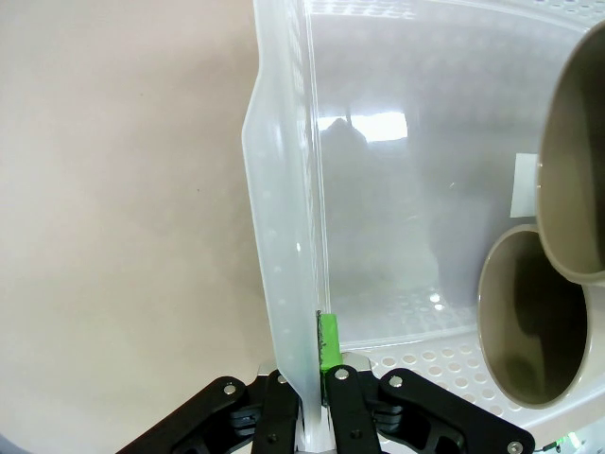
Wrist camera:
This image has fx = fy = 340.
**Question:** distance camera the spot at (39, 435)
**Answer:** Around 21.6cm.

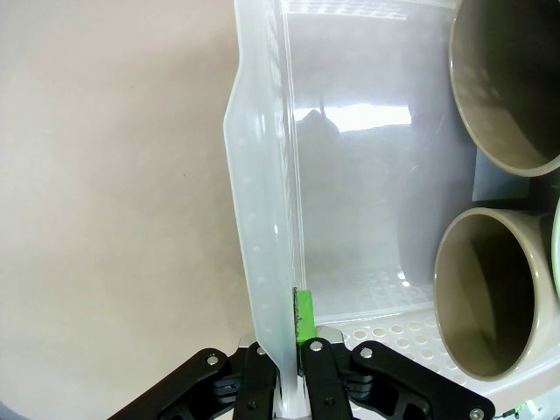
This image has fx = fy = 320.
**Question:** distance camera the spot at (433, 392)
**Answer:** Around 7.1cm.

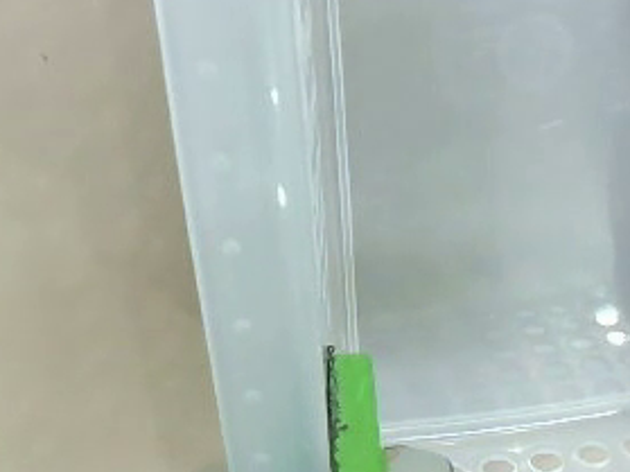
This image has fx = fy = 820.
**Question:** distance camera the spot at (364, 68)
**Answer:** Around 16.7cm.

